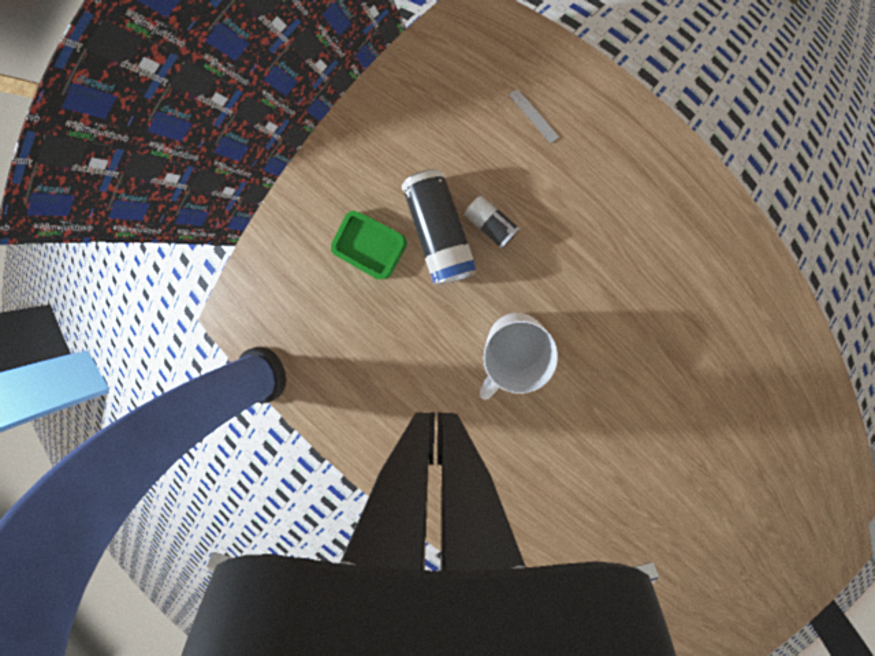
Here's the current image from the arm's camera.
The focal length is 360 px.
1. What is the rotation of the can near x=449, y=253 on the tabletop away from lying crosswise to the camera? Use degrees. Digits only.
72
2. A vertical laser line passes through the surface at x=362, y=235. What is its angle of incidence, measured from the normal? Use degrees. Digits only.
0
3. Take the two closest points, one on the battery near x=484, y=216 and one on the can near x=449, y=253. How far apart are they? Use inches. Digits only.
0.3
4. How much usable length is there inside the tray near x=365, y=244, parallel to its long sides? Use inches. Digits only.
3.0
